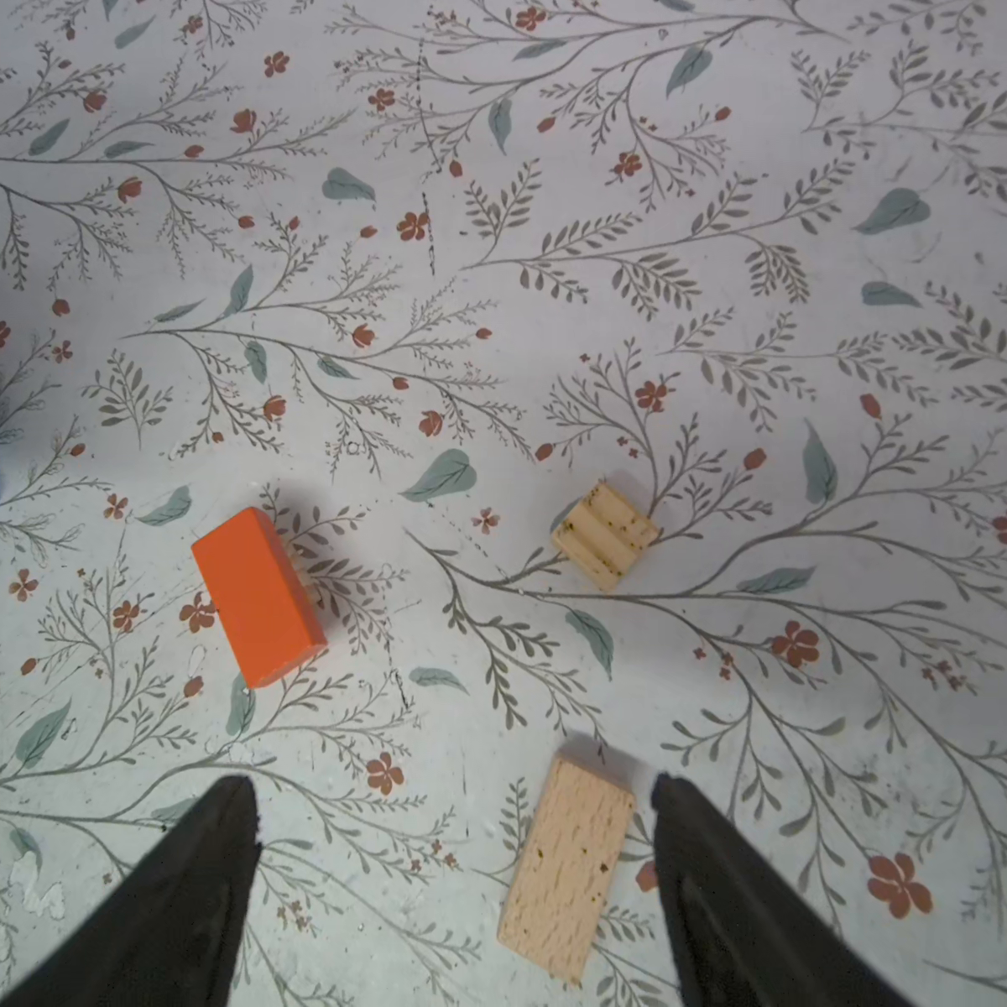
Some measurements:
**From the camera's view, which of the two is not the leftmost: the red-orange block at (256,592) or the grooved tan block at (581,820)?**
the grooved tan block

**Which direction, left or right as seen in the image, should the grooved tan block at (581,820) be nudged to get it closer to the red-orange block at (256,592)?**
left

